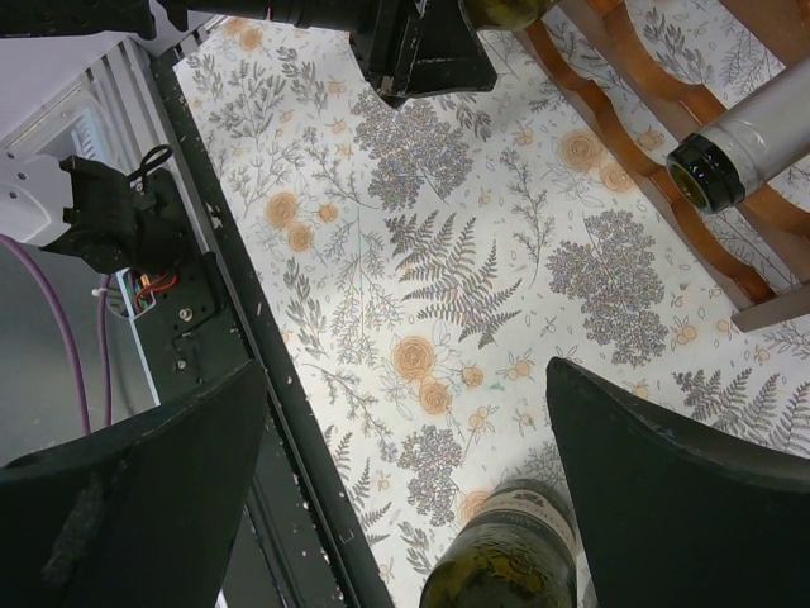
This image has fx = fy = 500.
> How far does the bottle at (741, 151) sit to either side of the jaws?
Just about 10.8 cm to the right.
> Suppose you drive the end effector forward by 10 cm. Would you still come up short of the bottle at (741, 151)? (yes/no)
no
> How far left or right of the fingertips is the scalloped rail at (584, 91)?
Should be 14.5 cm to the right.
